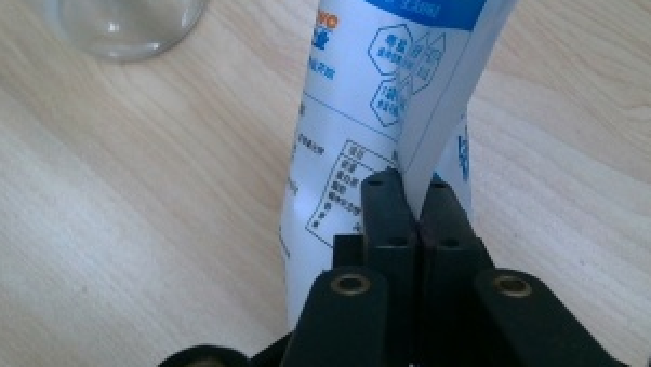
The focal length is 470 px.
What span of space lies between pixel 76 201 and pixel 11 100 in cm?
5.9

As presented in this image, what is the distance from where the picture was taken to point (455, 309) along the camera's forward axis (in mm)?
78

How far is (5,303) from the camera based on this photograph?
0.693 ft

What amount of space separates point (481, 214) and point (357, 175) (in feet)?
0.329

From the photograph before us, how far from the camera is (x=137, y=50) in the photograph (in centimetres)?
22.9

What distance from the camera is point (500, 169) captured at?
0.217 meters

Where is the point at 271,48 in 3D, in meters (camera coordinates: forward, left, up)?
(0.232, 0.026, 0.065)

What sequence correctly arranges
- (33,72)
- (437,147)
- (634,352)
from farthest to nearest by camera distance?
(33,72) > (634,352) > (437,147)

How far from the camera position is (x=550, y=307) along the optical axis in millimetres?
65

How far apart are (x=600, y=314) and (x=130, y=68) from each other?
0.808 feet

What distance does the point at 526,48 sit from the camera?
0.229 metres

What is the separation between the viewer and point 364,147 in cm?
13.1

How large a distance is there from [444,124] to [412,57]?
0.021 m

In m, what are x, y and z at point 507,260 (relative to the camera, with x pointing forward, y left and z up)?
(0.208, -0.083, -0.035)

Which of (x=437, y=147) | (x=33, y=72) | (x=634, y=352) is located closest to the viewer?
(x=437, y=147)

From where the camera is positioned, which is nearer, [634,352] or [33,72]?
[634,352]

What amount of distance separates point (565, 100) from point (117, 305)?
0.749 feet

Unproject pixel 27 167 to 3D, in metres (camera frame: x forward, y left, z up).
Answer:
(0.223, 0.135, 0.007)

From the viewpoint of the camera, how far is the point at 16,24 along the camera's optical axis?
23.8cm

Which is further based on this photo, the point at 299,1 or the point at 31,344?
the point at 299,1

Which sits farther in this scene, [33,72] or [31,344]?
[33,72]

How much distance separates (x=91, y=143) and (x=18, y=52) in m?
0.059

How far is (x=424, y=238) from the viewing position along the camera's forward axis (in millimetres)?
82
